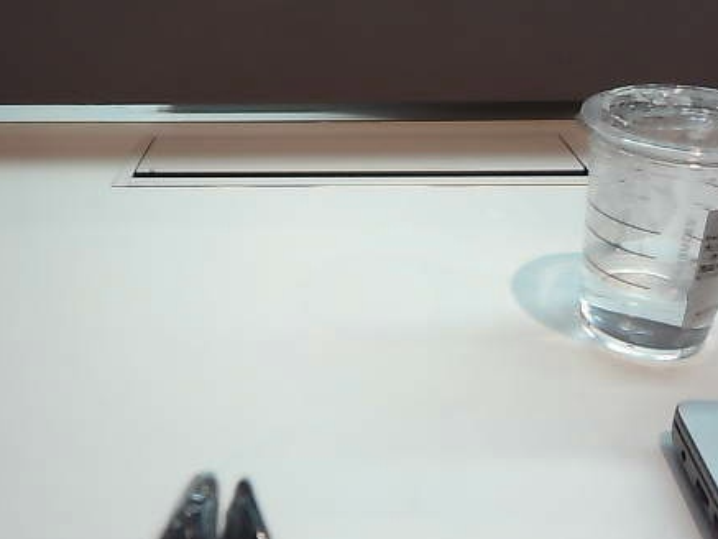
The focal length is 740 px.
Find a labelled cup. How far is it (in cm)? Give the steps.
Location: (679, 225)
Endpoints: (688, 86), (688, 355)
Size in pixels = 355 - 86 = 269 px
True size ~ 14.2 cm
Depth = focal length * true size / size in pixels = 740 * 14.2 / 269 = 39.1 cm
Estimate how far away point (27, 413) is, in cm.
37.4
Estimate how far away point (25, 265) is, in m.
0.511
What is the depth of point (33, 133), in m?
0.750
